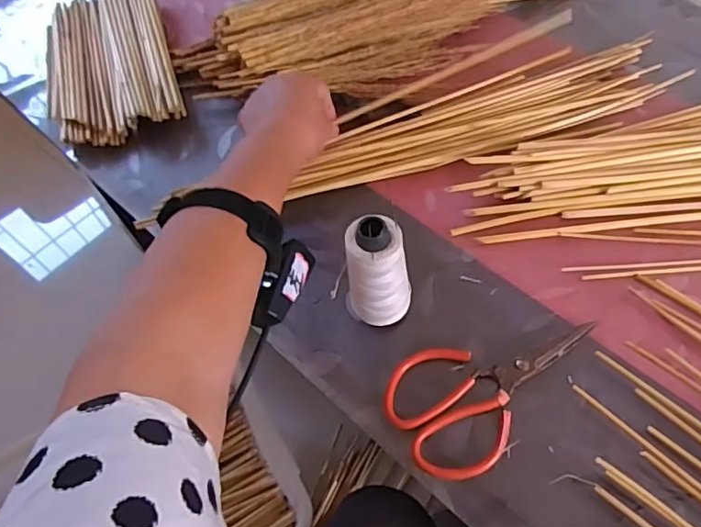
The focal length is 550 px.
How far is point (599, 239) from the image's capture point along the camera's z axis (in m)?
0.50

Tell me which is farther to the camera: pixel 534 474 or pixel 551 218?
pixel 551 218

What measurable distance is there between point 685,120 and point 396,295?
0.40m

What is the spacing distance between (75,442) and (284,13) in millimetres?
532

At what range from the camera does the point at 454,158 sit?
0.56 metres

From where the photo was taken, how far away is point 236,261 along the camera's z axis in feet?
1.19

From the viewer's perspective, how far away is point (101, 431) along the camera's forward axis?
24.7cm

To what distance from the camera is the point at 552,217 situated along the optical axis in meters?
0.52

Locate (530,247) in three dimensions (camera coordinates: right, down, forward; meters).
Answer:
(0.172, -0.015, 0.510)

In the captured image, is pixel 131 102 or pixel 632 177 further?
pixel 131 102

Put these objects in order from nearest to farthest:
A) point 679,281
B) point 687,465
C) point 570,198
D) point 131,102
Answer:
point 687,465
point 679,281
point 570,198
point 131,102

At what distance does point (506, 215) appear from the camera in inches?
20.88

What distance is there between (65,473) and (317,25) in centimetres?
52.4

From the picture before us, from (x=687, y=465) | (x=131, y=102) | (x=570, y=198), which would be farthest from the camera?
(x=131, y=102)

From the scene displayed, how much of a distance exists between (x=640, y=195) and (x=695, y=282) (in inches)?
3.95

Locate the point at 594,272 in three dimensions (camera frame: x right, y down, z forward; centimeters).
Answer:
(22.4, 0.8, 48.7)

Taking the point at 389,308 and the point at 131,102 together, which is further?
the point at 131,102

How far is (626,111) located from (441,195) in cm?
23.9

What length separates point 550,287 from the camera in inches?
19.09

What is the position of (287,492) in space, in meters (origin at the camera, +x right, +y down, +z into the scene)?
(-0.088, 0.338, 0.826)

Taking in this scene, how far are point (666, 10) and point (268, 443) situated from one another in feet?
2.67

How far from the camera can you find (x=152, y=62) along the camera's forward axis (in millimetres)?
672

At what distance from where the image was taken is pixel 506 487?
0.41 meters
